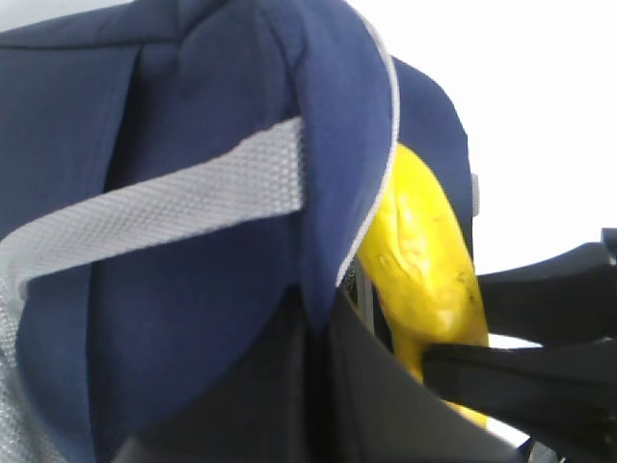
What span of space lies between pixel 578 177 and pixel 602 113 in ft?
0.338

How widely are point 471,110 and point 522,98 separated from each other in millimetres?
88

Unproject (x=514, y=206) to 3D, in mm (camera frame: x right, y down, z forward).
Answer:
(233, -10, 540)

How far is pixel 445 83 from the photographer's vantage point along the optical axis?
1.529 ft

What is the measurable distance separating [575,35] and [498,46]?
15.7 cm

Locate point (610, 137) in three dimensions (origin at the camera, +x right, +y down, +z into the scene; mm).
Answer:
(412, -106, 651)

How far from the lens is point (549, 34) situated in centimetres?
56.2

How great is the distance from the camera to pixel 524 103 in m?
0.539

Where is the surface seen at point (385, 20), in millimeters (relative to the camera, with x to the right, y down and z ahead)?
(68, -172, 422)

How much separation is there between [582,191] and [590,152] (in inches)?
2.09

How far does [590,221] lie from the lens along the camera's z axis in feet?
2.057

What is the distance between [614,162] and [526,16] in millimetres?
262

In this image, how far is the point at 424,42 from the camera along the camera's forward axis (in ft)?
1.475

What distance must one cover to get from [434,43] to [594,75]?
302mm

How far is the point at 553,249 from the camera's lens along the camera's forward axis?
22.85 inches

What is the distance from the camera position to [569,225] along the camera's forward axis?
23.62 inches

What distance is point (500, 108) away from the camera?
51.5cm

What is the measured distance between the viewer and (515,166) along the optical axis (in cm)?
53.3
